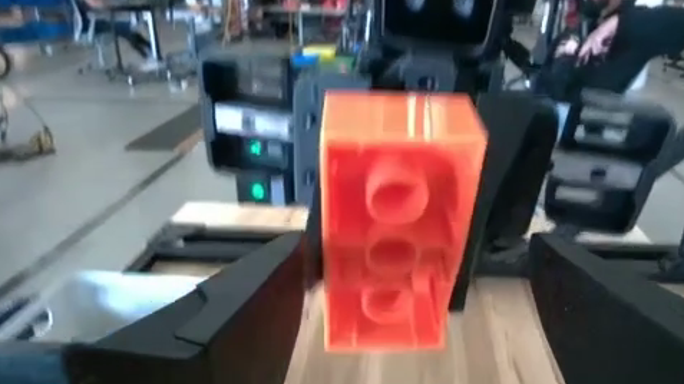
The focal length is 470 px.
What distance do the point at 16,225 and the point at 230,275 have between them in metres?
2.928

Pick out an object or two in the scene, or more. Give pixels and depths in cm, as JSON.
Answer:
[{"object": "brick", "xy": [396, 212], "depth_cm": 9.5}]

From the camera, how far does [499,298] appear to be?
21.96 inches

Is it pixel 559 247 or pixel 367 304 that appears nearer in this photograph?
pixel 559 247

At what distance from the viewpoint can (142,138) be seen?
371.6 cm

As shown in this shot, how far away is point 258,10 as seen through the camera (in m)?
5.035

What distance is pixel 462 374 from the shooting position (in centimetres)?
45.4

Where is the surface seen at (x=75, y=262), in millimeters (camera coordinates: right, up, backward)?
(-1187, -316, -2196)

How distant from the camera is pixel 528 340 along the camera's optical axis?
49.2cm

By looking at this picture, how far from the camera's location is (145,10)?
4.926 metres

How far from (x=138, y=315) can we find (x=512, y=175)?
46.3 centimetres

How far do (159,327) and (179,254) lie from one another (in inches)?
24.18

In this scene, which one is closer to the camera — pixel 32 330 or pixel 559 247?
pixel 559 247

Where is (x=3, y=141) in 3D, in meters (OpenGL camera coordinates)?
(-2.409, 0.368, -3.516)

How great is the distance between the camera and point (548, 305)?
0.095 metres

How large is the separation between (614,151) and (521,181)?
0.246 ft

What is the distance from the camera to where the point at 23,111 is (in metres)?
4.157

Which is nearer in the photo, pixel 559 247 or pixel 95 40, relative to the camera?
pixel 559 247
